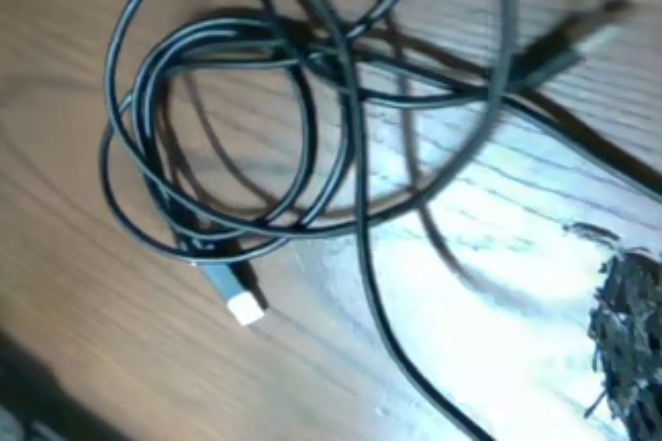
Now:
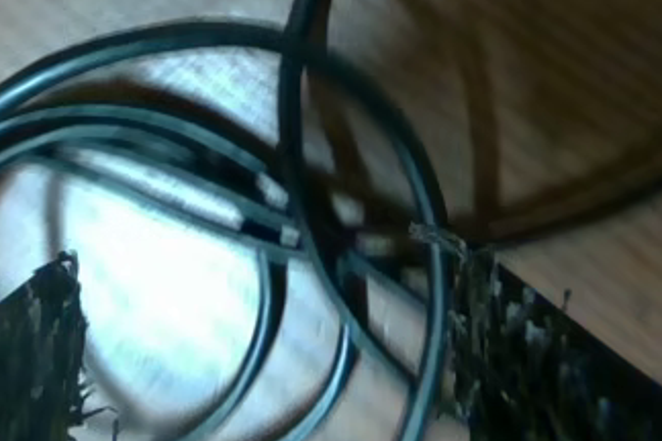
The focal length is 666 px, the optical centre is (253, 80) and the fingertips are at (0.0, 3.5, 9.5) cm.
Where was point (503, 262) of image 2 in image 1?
[391, 19]
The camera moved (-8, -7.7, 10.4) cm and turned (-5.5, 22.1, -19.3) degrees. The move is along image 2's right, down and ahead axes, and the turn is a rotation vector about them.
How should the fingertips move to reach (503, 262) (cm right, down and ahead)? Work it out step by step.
In image 1: (391, 19)
Lens distortion: small
With the camera's turn undone = (391, 19) rotated by (5.5, -22.1, 19.3) degrees = (159, -39)
Parallax in x = 159 − 503 = -344 px
Pixels from centre = 159 − 253 = -94 px
Depth = (focal length × move right − pixels from centre × move ahead) ÷ parallax = (666 × (-8) − (-94) × 10.4) ÷ (-344) = (-5328 − (-977.6)) ÷ (-344) = -4350.4 ÷ (-344) = 12.6 cm
Right of the camera = (x − centre x) × depth ÷ focal length = (503 − 253) × 12.6 ÷ 666 = 4.7 cm
Down from the camera = (y − centre y) × depth ÷ focal length = (262 − 80) × 12.6 ÷ 666 = 3.4 cm
From the fingertips = (right, down, depth) − fingertips = (4.7, 3.4, 12.6) − (0.0, 3.5, 9.5) = (4.7, -0.1, 3.1) cm
Between the fingers? no
